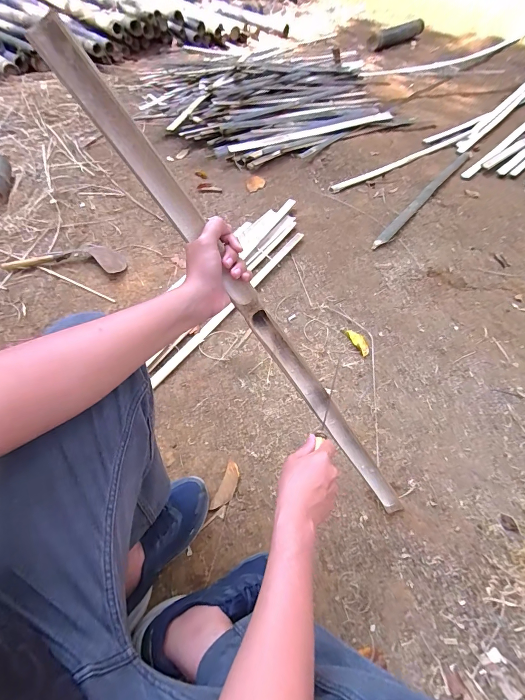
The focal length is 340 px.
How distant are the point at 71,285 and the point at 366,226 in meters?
1.034

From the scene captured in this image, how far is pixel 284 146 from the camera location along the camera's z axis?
151.8cm

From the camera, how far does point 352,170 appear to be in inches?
58.98

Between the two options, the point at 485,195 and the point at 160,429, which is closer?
the point at 160,429

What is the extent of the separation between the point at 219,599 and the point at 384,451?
457 mm

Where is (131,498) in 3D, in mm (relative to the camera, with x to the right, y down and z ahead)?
(-171, 193, 446)

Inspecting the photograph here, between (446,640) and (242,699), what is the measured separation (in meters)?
0.506

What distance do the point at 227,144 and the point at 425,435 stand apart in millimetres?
1427

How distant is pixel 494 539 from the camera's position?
670mm

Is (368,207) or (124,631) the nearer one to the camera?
(124,631)

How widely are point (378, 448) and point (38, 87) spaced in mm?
2616

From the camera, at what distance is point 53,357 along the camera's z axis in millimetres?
347

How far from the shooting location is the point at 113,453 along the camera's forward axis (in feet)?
1.359

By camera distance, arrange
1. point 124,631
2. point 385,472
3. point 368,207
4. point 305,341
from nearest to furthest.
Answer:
point 124,631 → point 385,472 → point 305,341 → point 368,207

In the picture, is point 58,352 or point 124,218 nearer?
point 58,352

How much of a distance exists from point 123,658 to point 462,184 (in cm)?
183.2

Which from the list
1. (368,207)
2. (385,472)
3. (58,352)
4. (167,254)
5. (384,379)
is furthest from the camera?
(368,207)

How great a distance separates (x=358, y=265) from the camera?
3.691 ft

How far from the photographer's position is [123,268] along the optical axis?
1105 millimetres

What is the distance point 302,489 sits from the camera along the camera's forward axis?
44.8 cm

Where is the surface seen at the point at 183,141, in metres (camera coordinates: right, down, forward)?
(-0.367, -0.966, 1.586)

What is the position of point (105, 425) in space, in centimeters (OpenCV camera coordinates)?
(-18.5, 8.9, 40.5)

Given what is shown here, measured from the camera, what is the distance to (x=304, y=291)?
3.496 feet
